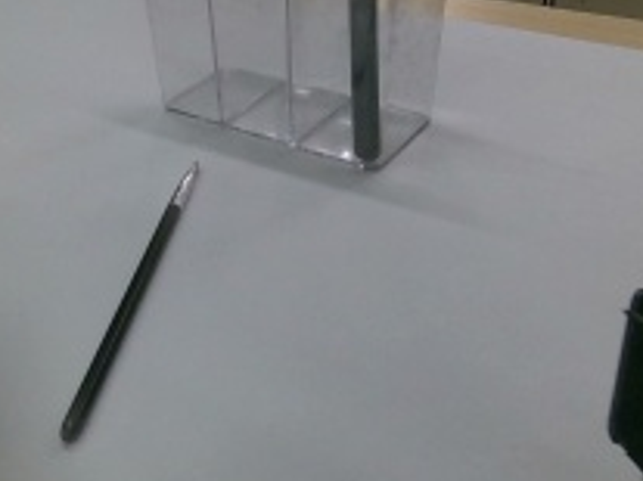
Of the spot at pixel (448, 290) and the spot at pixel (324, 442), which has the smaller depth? the spot at pixel (324, 442)
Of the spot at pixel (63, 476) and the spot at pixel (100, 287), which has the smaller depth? the spot at pixel (63, 476)
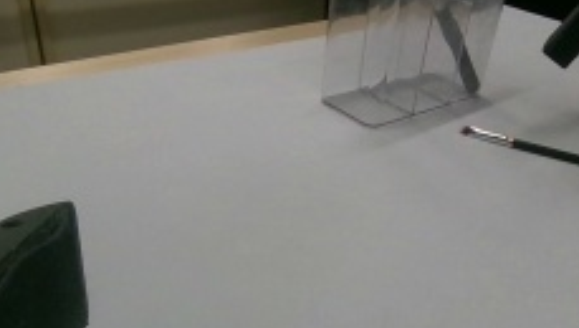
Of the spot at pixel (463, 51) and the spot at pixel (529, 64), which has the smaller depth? the spot at pixel (463, 51)
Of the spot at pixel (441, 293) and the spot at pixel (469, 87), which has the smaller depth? the spot at pixel (441, 293)
